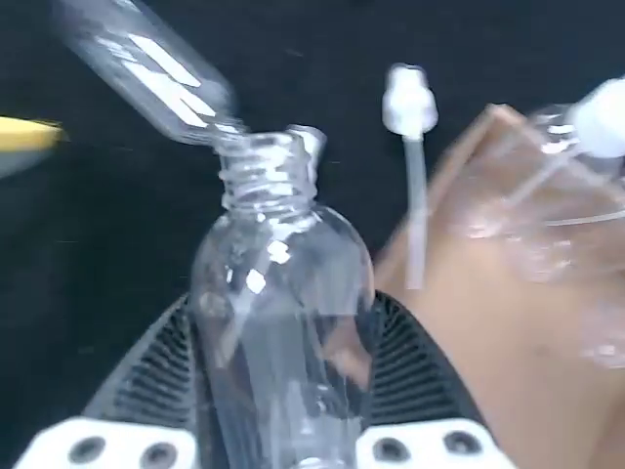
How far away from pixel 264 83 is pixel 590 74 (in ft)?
0.685

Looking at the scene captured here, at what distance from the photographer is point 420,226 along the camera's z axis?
0.255m

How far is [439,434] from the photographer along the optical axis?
7.6 cm

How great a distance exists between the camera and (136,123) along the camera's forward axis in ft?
0.809

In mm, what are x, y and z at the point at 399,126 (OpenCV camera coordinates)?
(55, -60, 263)

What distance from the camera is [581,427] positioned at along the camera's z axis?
24.1 cm

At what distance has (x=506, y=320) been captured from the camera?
0.823 ft

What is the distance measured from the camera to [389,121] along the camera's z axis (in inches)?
10.38

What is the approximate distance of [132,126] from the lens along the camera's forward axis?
246mm

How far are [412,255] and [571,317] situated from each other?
0.098 metres

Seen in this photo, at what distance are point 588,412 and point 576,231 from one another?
10.2 cm

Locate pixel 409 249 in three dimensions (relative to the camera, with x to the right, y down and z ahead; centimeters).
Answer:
(5.8, 1.2, 25.2)

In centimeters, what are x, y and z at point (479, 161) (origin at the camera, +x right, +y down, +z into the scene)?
(10.1, -3.9, 26.0)

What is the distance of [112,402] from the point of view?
0.276 feet

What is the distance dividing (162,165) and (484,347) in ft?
0.669

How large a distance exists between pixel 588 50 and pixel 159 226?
29.1 centimetres

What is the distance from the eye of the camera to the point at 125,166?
241 millimetres

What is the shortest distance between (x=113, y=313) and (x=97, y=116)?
0.107 meters
